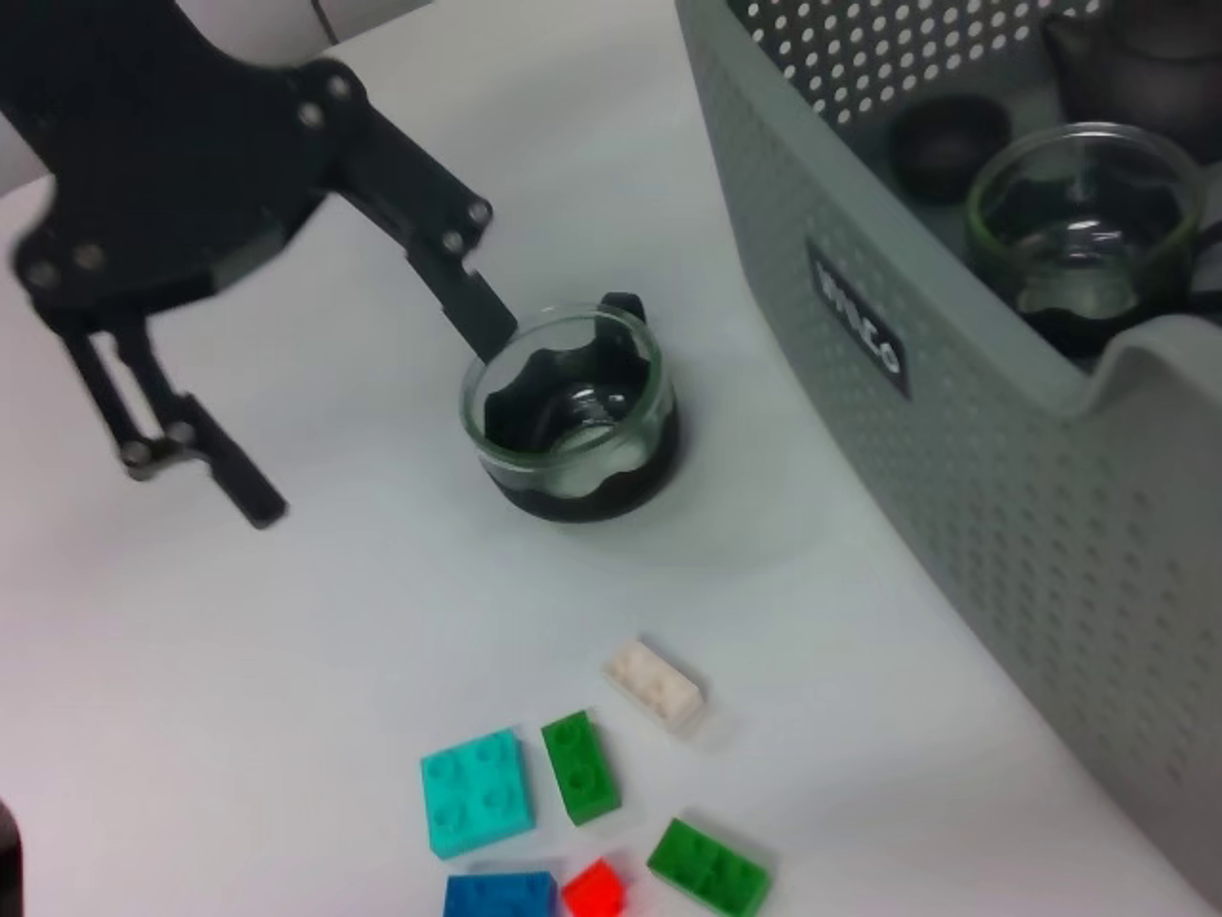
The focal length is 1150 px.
If you rotated the image a half turn, which side of the teal block at (478, 797) would the dark teapot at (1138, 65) be on, left or right?
Options: right | left

left

If the two objects switched spots, which would shift right in the camera's view, the dark teapot or the white block at (652, 682)?
Options: the white block | the dark teapot

the white block

